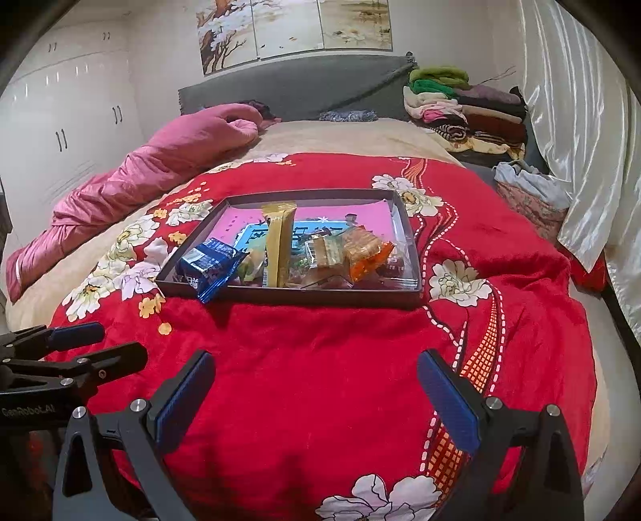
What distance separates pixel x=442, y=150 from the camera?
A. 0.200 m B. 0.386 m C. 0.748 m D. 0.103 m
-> C
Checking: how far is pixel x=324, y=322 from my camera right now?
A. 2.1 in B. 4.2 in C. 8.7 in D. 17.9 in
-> C
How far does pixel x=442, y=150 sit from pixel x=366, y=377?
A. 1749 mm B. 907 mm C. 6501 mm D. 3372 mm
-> B
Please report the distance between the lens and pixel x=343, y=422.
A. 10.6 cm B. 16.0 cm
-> B
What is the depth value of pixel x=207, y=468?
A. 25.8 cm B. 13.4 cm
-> B
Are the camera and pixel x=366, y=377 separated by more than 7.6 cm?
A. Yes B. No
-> A
